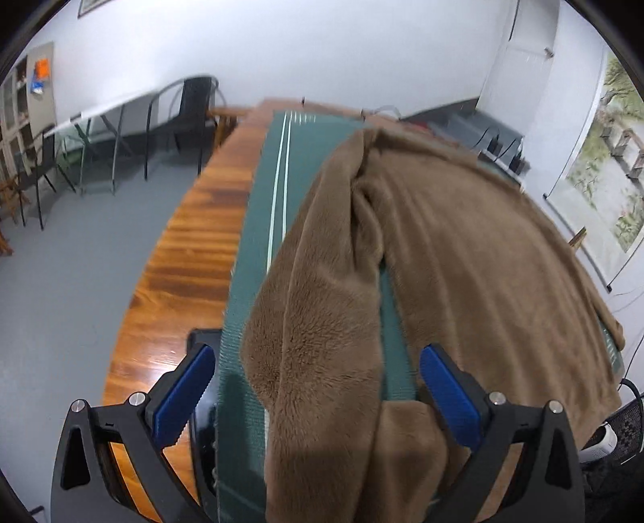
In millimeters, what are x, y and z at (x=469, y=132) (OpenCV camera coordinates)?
(1328, -1240, 1587)

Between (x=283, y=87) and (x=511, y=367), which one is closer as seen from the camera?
(x=511, y=367)

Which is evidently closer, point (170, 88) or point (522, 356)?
point (522, 356)

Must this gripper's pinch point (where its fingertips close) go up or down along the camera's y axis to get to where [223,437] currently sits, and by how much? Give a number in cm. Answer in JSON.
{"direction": "down", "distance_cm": 5.1}

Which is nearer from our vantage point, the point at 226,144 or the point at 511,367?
the point at 511,367

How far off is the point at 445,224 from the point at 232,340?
0.865ft

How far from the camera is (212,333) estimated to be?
0.492 feet

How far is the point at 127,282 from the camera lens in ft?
3.22

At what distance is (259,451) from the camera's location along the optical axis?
0.333 ft

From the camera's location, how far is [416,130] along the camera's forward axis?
0.69 m

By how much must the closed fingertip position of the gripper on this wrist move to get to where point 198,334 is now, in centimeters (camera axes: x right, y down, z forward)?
(-7.9, 0.6, 1.7)

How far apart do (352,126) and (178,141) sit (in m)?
2.04

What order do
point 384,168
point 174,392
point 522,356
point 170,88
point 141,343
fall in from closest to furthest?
point 174,392 → point 141,343 → point 522,356 → point 384,168 → point 170,88

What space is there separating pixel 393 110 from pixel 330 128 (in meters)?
1.84

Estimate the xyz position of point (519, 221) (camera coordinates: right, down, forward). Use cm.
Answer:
(39.9, -10.5, 35.9)

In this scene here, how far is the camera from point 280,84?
1.56 meters

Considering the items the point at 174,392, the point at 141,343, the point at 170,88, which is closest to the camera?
the point at 174,392

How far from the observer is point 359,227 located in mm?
212

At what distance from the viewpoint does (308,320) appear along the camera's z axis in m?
0.12

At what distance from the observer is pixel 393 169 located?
337mm

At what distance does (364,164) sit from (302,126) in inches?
10.01

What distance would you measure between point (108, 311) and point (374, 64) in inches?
97.89

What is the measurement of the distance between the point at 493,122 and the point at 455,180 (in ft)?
6.89

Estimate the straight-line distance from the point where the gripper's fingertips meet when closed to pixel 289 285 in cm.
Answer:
3.4

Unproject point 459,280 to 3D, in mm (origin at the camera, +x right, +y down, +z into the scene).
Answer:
(137, 6, 210)

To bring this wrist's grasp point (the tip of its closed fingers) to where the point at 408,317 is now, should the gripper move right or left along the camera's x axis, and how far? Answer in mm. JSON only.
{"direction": "right", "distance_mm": 67}

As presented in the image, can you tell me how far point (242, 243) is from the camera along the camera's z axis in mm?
209
